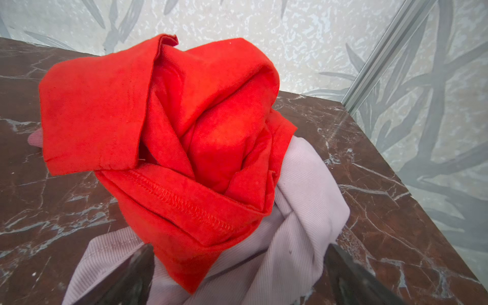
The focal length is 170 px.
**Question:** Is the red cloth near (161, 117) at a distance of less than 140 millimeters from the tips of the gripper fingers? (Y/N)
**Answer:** Y

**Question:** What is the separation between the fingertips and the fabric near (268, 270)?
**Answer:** approx. 0.057 meters

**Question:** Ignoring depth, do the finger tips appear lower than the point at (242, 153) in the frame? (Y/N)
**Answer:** Y

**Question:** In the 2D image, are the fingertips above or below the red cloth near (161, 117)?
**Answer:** below

